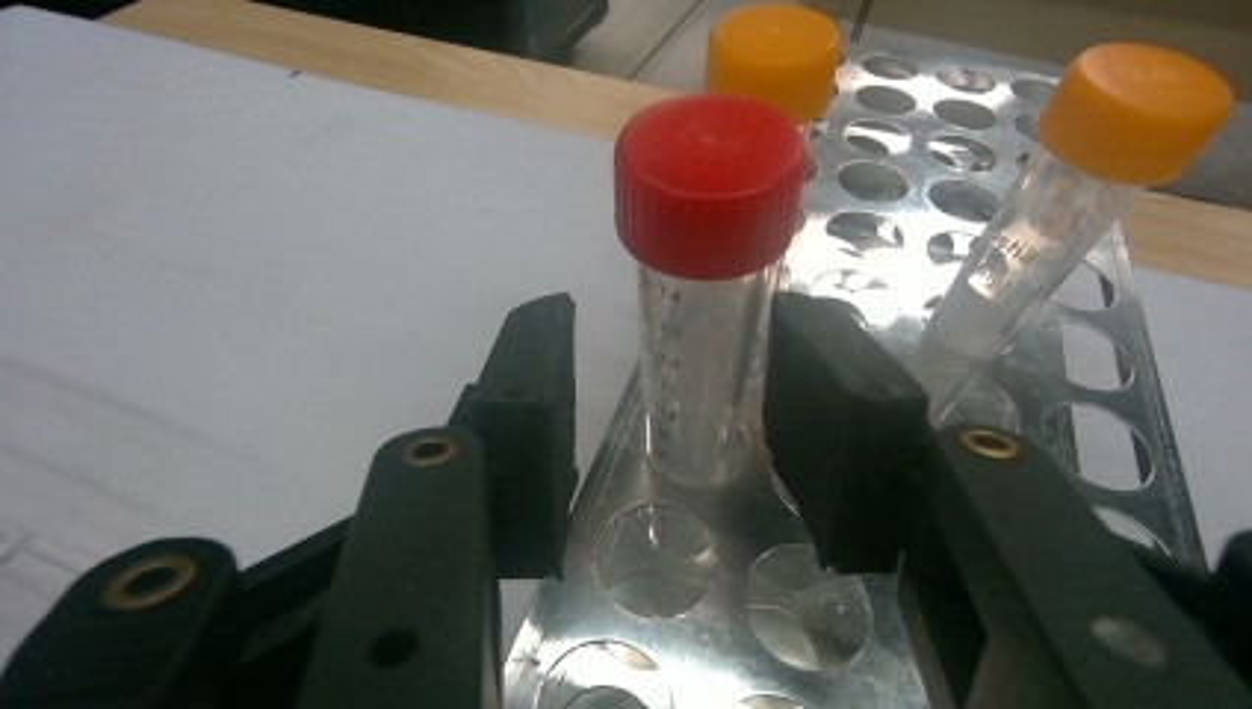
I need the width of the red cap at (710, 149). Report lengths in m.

The red cap at (710, 149): about 0.017 m.

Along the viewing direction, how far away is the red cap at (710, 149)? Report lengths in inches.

2.4 in.

